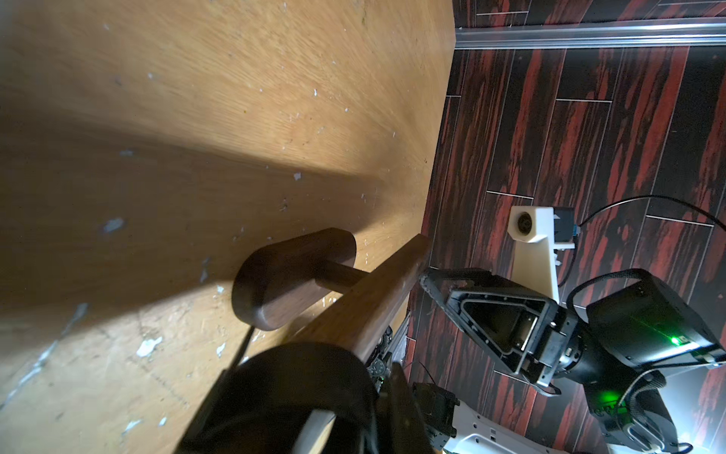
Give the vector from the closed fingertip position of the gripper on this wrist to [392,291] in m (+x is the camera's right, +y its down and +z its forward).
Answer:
(0.013, -0.015, 0.062)

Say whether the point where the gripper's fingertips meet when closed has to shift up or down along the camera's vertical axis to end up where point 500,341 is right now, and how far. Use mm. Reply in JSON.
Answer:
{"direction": "down", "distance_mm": 40}

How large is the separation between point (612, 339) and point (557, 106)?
23.42 inches

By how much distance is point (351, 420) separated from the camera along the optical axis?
0.238 feet

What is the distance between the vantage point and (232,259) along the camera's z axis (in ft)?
0.47

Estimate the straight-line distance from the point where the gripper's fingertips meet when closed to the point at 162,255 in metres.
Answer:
0.10

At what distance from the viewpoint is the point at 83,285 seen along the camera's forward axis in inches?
3.49

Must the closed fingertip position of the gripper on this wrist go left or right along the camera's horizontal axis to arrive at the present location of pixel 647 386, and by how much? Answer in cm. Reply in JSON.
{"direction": "right", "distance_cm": 22.4}

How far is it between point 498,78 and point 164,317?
79.6 centimetres

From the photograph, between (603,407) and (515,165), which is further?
(515,165)

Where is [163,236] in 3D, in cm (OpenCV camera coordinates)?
(-8.9, 0.3, 10.9)

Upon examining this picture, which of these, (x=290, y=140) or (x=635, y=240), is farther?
(x=635, y=240)

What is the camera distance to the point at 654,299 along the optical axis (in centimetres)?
20.6

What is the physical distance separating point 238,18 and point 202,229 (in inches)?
3.76

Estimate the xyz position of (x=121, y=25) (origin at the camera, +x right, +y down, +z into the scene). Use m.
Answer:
(-0.084, -0.064, 0.085)

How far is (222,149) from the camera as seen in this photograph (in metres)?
0.13

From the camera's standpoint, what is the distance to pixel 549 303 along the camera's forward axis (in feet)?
0.69

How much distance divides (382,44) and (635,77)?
26.07 inches

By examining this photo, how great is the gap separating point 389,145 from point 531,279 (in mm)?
222

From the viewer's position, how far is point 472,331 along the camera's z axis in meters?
0.23

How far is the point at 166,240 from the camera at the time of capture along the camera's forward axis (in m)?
0.11

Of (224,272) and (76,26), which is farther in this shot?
(224,272)

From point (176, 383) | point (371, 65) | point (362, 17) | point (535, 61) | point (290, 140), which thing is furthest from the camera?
point (535, 61)

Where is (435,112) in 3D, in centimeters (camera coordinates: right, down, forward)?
(14.2, -24.6, 56.9)

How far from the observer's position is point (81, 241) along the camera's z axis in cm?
8.6

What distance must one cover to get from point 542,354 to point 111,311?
0.905 feet

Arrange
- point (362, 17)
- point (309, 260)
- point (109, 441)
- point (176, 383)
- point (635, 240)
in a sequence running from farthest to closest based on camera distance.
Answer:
point (635, 240), point (362, 17), point (309, 260), point (176, 383), point (109, 441)
